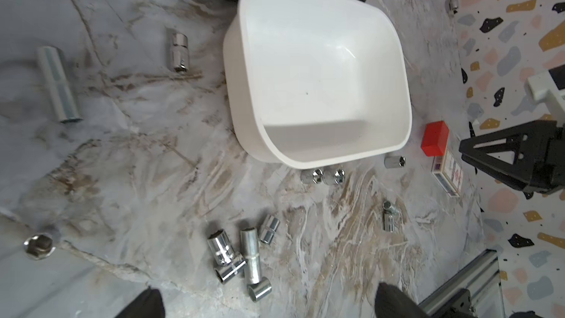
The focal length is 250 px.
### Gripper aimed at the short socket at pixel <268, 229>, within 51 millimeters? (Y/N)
N

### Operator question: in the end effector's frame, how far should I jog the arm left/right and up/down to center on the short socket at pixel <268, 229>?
left: 2 millimeters; down: 89 millimeters

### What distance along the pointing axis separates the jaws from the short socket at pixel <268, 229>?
135 millimeters

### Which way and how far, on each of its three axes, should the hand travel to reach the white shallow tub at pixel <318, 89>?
right: 63 millimeters; up: 11 millimeters; forward: 269 millimeters

